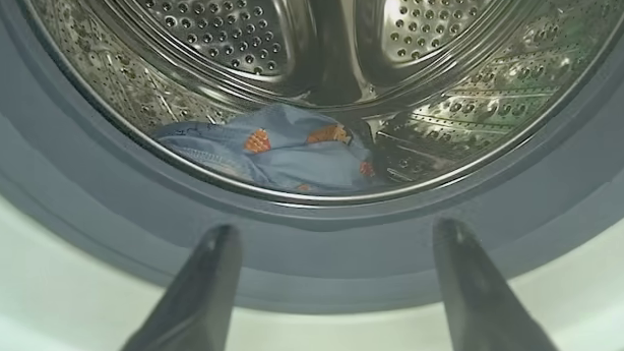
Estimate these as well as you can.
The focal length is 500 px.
**i need the depth for the grey gasket @ (330,264)
(in meters)**
0.257 m

**i need the depth for the clothes @ (291,153)
(in meters)**
0.374 m

**i need the depth for the point at (106,336)
(in meters)**
0.258 m

**i need the depth for the point at (308,281)
(in meters)**
0.251 m

**i need the depth for the point at (543,21)
(in meters)**
0.459 m

**i need the depth for the point at (85,297)
(in meters)**
0.241 m

